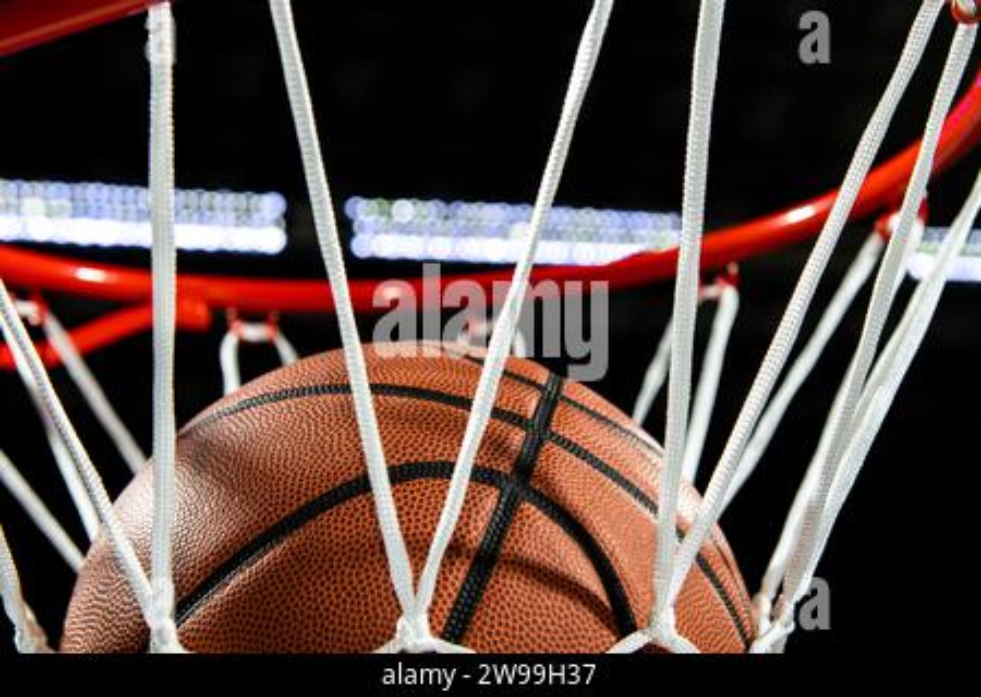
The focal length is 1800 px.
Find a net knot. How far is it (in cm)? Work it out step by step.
Position in the image: (162, 619)
Edge pixels: (160, 580), (166, 652)
Span in pixels = sqrt((166 - 160)^2 + (652 - 580)^2) = 72 px
Physical span: about 2.3 cm
Distance = focal length * physical span / span in pixels = 1800 * 2.3 / 72 = 57.5 cm
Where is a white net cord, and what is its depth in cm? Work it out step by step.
Position in the image: (807, 358)
Edge pixels: (724, 508), (879, 236)
Span in pixels = sqrt((879 - 724)^2 + (508 - 236)^2) = 313 px
Physical span: about 13.8 cm
Distance = focal length * physical span / span in pixels = 1800 * 13.8 / 313 = 79.4 cm
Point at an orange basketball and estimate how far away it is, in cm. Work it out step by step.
Position in the image: (330, 541)
Edge pixels: (94, 547), (716, 534)
Span in pixels = sqrt((716 - 94)^2 + (547 - 534)^2) = 622 px
Physical span: about 20.6 cm
Distance = focal length * physical span / span in pixels = 1800 * 20.6 / 622 = 59.6 cm
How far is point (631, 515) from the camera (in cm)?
61.4
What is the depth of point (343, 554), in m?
0.580
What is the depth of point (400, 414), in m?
0.621
